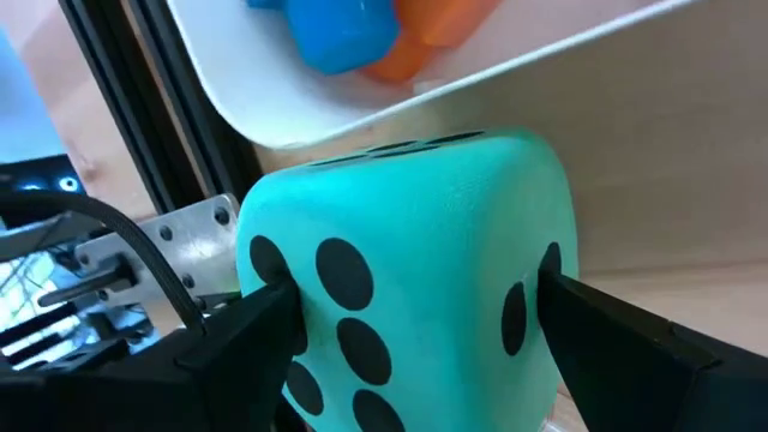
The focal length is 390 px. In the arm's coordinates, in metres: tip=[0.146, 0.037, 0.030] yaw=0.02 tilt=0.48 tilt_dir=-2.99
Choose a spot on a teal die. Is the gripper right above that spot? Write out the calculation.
Teal die: pixel (408, 276)
Where the gripper would land: (423, 287)
Offset right in the picture ≈ 0.007 m (as if seen from straight overhead; perspective puts the point's pixel left of the landing spot)
Offset up in the picture ≈ 0.020 m
Picture right, in the arm's axes = (cos(yaw), sin(yaw)) = (cos(0.02), sin(0.02)) = (1.000, 0.020)
Picture up, in the arm's axes = (-sin(yaw), cos(yaw)) = (-0.020, 1.000)
Move = offset right × picture right + offset up × picture up = 0.007 × (1.000, 0.020) + 0.020 × (-0.020, 1.000) = (0.007, 0.020) m
New position = tip + move = (0.146, 0.037) + (0.007, 0.020) = (0.153, 0.057) m
Distance to move = √(0.007² + 0.020²) = 0.021 m
Lined up (within 0.02 m)? 0.021 ≥ 0.02, so no
